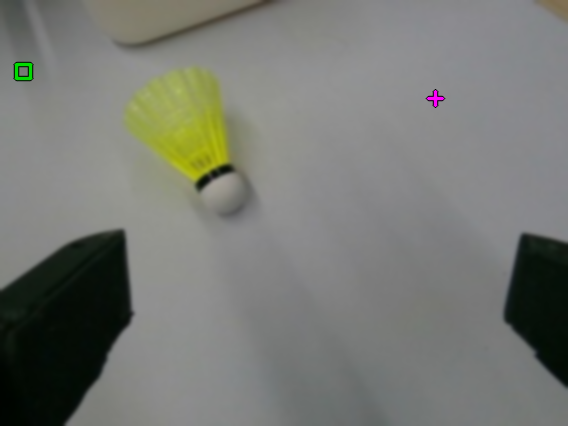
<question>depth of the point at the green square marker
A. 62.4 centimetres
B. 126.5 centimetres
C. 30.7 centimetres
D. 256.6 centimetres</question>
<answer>C</answer>
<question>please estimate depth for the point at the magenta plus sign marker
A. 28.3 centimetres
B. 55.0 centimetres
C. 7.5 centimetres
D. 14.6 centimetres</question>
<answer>A</answer>
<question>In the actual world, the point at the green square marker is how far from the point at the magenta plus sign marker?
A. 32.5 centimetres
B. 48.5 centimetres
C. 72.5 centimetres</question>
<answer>A</answer>
